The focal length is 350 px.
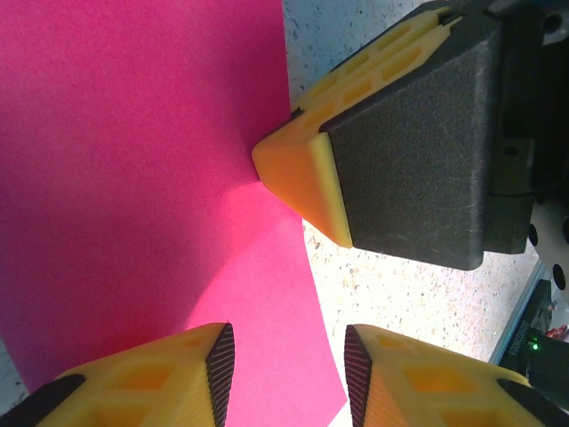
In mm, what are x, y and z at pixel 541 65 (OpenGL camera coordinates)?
(54, 31, -72)

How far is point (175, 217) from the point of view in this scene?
0.102 meters

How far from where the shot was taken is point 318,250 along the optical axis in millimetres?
145

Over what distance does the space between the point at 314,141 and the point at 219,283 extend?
0.060 m

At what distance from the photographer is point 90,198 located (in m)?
0.086

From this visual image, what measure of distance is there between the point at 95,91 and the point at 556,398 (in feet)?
1.423

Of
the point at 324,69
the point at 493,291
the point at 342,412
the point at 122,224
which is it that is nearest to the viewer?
the point at 122,224

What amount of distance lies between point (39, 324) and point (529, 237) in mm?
133

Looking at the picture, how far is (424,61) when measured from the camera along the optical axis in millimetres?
71

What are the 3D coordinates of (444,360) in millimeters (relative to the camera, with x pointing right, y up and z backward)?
(32, -29, -68)

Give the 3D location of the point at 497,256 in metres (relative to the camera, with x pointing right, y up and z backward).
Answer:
(0.184, -0.038, -0.297)

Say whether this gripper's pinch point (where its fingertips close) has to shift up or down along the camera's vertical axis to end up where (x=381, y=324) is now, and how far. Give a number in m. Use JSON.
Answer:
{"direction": "down", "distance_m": 0.025}

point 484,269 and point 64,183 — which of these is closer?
point 64,183

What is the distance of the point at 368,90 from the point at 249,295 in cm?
7.8

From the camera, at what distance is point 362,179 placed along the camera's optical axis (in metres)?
0.083

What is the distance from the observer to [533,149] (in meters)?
0.076

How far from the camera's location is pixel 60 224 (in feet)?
0.271

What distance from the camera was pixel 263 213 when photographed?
0.404ft

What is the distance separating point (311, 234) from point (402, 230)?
5.5 centimetres

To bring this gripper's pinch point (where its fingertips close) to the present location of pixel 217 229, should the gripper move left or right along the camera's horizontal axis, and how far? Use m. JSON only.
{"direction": "left", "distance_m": 0.023}

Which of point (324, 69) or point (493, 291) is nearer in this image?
point (324, 69)

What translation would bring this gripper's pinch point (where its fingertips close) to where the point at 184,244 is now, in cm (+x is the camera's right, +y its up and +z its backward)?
(-3.1, 2.5, -1.1)

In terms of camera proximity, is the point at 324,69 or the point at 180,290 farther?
the point at 324,69

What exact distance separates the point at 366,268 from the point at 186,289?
94 millimetres

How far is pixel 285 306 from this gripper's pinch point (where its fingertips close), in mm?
42

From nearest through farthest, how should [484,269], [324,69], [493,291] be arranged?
[324,69] < [484,269] < [493,291]

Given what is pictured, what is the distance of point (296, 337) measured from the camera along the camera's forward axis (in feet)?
0.462
